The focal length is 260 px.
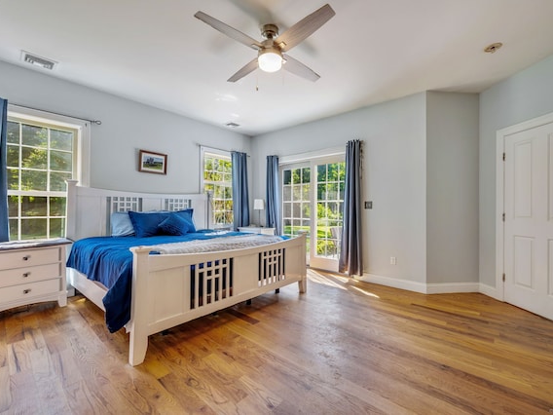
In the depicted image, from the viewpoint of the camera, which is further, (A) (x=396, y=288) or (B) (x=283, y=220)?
(B) (x=283, y=220)

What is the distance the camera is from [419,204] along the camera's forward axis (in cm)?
338

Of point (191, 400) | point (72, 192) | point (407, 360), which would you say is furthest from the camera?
point (72, 192)

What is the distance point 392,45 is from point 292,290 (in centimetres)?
299

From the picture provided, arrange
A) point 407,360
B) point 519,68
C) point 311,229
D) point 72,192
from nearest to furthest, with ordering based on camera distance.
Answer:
point 407,360, point 519,68, point 72,192, point 311,229

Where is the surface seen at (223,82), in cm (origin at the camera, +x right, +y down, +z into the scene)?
(-64, -153, 320)

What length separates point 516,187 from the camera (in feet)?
9.31

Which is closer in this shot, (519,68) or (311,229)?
(519,68)

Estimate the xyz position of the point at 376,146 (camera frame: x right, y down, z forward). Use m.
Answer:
(1.51, -0.92, 3.80)

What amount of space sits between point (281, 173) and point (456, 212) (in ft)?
9.96

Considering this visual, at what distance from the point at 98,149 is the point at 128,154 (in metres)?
0.36

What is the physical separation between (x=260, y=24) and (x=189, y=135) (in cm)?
281

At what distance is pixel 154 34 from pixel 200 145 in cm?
241

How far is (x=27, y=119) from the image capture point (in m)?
3.19

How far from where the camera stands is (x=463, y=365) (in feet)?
5.74

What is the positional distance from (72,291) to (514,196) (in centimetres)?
544

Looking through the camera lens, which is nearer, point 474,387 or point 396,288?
point 474,387

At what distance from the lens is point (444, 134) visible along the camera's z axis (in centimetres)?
333

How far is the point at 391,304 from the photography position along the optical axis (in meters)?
2.92

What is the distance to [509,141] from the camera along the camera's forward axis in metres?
2.92

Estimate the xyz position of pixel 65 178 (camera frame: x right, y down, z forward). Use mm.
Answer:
(-2712, -371, 3473)

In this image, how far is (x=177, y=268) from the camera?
2.10m

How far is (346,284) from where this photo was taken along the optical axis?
12.1 ft
